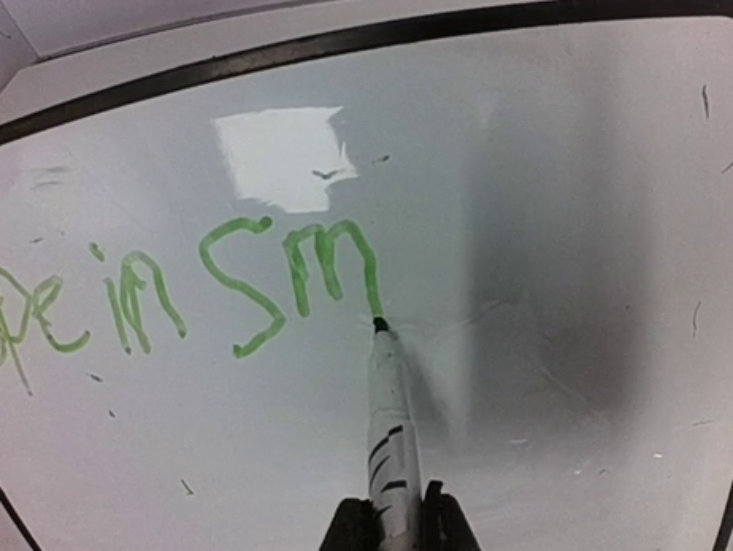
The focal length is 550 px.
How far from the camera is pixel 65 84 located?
1.927 feet

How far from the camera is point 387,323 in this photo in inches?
5.35

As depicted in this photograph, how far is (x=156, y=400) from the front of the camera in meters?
0.155

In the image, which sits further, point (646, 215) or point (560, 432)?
point (560, 432)

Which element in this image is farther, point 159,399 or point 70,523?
point 70,523

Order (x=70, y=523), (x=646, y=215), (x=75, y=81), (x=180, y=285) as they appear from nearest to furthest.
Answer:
(x=646, y=215) → (x=180, y=285) → (x=70, y=523) → (x=75, y=81)

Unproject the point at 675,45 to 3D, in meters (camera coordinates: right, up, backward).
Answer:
(0.069, 0.051, -0.102)

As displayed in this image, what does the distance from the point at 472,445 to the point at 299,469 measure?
0.052 metres

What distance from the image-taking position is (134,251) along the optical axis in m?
0.137

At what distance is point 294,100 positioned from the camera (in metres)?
0.118

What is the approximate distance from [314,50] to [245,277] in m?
0.058

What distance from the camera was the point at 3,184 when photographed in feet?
0.440

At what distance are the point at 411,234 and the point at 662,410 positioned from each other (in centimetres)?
8.8

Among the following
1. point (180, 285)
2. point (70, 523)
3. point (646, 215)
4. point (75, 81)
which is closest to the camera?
point (646, 215)

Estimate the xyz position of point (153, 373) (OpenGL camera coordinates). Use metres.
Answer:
(-0.063, -0.029, -0.151)

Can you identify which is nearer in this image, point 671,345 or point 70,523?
point 671,345

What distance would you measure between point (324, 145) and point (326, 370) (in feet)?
0.194

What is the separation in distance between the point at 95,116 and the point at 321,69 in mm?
60

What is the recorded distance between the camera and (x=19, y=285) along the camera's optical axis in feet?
0.479

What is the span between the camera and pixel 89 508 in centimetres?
18.2

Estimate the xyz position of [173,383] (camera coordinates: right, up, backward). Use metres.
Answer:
(-0.056, -0.032, -0.152)

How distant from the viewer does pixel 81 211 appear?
13.4 cm

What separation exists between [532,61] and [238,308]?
0.094 m
